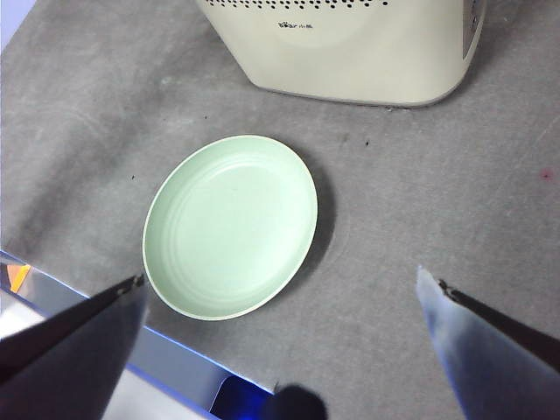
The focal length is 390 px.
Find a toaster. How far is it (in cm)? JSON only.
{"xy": [401, 52], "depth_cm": 32.1}
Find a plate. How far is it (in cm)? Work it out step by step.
Position in the image: (232, 218)
Edges: (160, 297), (299, 158)
Apparent span = √((299 − 160)² + (297 − 158)²) = 197 px
Actual span ≈ 19.5 cm
Depth = focal length × actual span / apparent span = 390 × 19.5 / 197 = 38.6 cm
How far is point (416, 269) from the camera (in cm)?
34.0
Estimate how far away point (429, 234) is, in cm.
34.7
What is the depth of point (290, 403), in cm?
9.5
